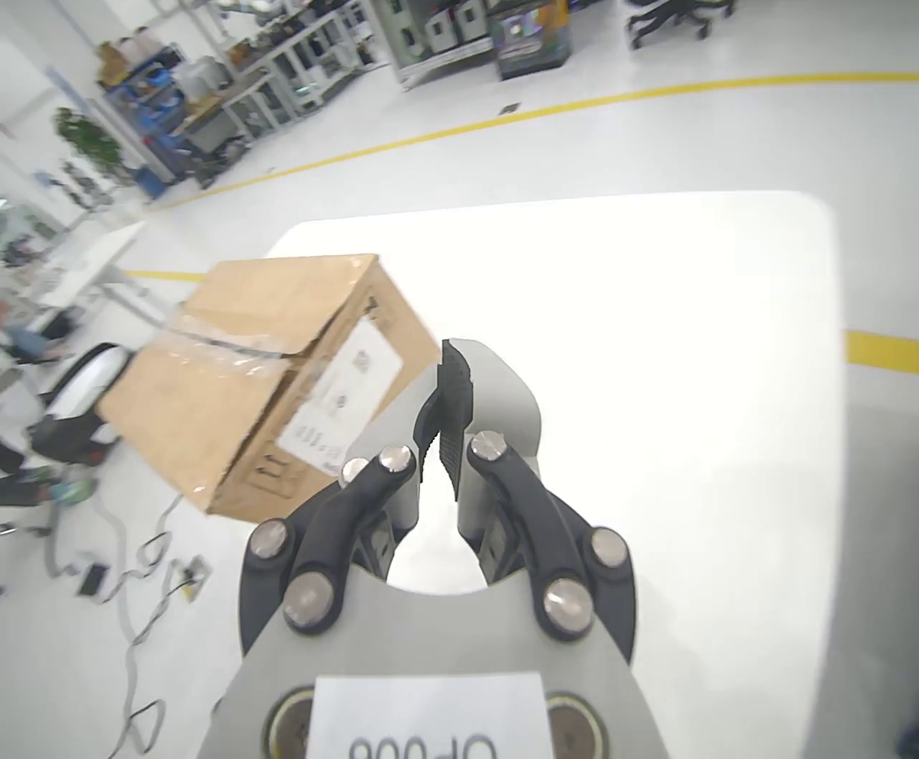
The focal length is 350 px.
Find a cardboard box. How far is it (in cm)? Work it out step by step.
Location: (247, 402)
Opposite edges: (174, 486), (376, 257)
Apparent size = sqrt((376 - 174)^2 + (486 - 257)^2) = 305 px
Real size ≈ 23.4 cm
Distance = focal length * real size / apparent size = 350 * 23.4 / 305 = 26.9 cm
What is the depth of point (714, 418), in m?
0.276
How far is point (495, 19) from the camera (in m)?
2.255
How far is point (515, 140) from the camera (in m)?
1.950
